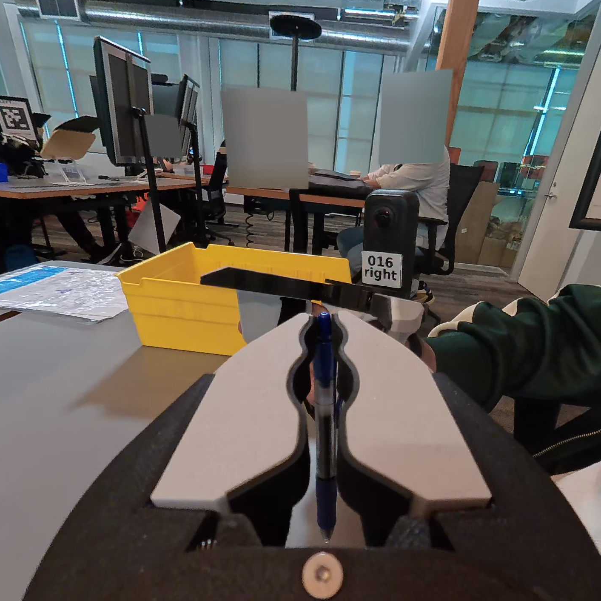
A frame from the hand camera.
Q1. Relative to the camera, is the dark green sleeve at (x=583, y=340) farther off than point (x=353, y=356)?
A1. Yes

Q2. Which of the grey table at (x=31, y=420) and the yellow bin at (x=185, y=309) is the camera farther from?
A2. The yellow bin

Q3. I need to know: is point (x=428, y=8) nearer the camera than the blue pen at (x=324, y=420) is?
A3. No

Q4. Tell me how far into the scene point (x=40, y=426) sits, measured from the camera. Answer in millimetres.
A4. About 332 millimetres

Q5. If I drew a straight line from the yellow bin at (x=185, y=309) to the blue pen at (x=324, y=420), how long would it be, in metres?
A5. About 0.344 metres

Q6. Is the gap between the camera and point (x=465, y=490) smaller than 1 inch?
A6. No

